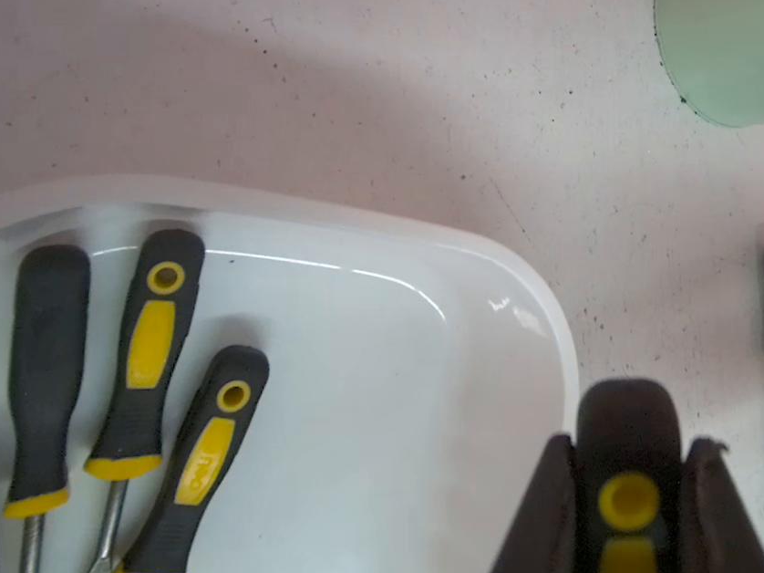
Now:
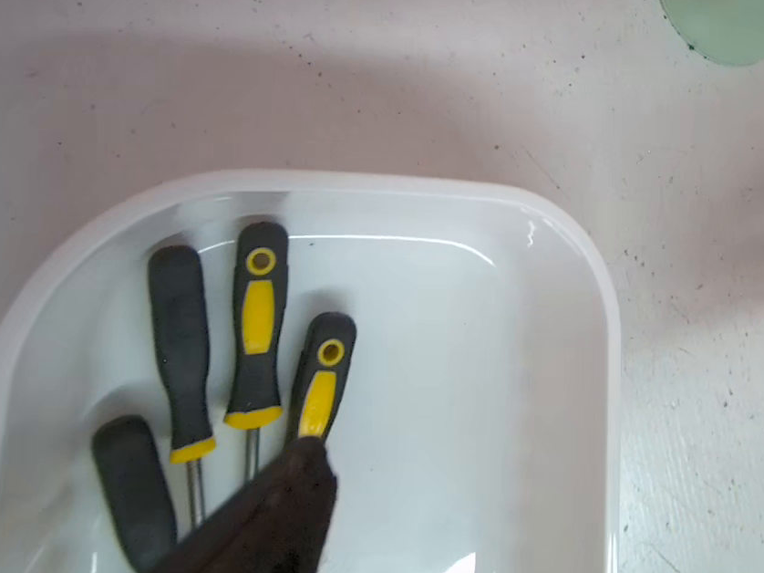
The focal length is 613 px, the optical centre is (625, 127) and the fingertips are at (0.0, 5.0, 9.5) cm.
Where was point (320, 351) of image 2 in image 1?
[221, 393]
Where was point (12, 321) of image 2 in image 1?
out of view
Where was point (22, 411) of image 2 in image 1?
out of view
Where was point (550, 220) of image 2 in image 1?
[516, 278]
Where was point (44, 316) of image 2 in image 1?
out of view
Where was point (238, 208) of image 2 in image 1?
[149, 211]
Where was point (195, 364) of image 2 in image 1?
[59, 395]
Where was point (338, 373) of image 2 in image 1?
[238, 422]
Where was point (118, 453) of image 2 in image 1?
out of view
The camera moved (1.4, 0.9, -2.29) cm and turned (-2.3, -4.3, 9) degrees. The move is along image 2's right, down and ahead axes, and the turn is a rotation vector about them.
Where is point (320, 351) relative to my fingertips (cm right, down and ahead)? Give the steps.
Match in image 1: (221, 393)
Lens distortion: small
With the camera's turn undone = (221, 393) rotated by (2.3, 4.3, -9) degrees = (331, 406)
Parallax in y = 406 − 351 = 55 px
Pixels from centre = 406 − 127 = 279 px
Depth = (focal length × move down − pixels from centre × move ahead) ÷ parallax = (613 × 0.9 − 279 × (-2.29)) ÷ 55 = (551.7 − (-638.91)) ÷ 55 = 1190.61 ÷ 55 = 21.6 cm
Right of the camera ≈ -10.8 cm
Down from the camera ≈ 7.4 cm
Offset = (right, down, depth) − fingertips = (-10.8, 7.4, 21.6) − (0.0, 5.0, 9.5) = (-10.8, 2.4, 12.1) cm
Would closing now pinch that exact spot? no
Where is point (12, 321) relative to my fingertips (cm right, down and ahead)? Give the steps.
Match in image 1: out of view, so can't triangulate
Depth ≈ 13.9 cm
Right of the camera ≈ -14.0 cm
Down from the camera ≈ 4.1 cm
Offset = (right, down, depth) − fingertips = (-14.0, 4.1, 13.9) − (0.0, 5.0, 9.5) = (-14.0, -0.9, 4.4) cm
Would closing now pinch that exact spot? no
